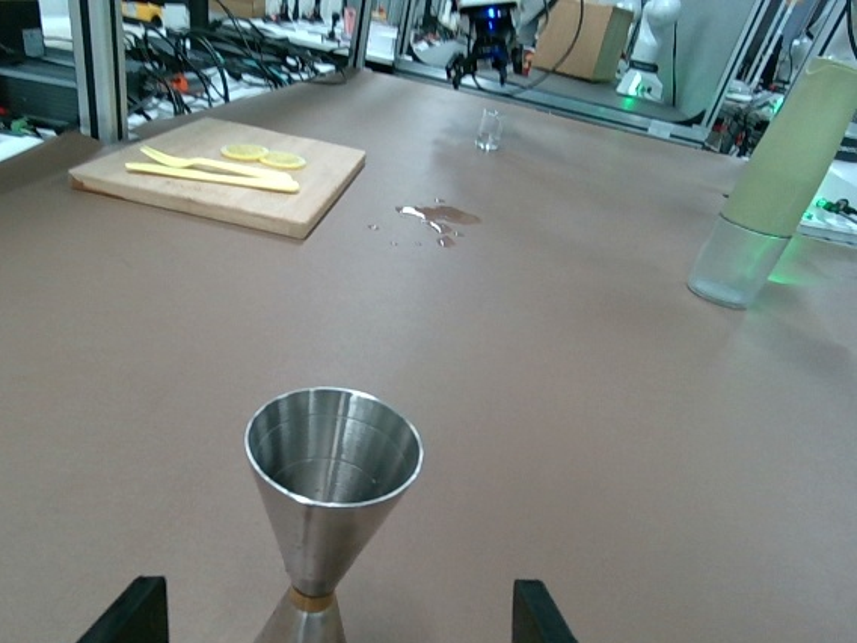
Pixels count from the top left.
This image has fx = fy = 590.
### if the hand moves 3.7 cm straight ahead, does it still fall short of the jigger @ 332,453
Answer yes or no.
No

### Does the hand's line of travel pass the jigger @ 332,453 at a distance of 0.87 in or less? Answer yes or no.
No

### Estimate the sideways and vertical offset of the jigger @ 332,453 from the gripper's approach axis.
Left by 0.4 cm, up by 3.5 cm

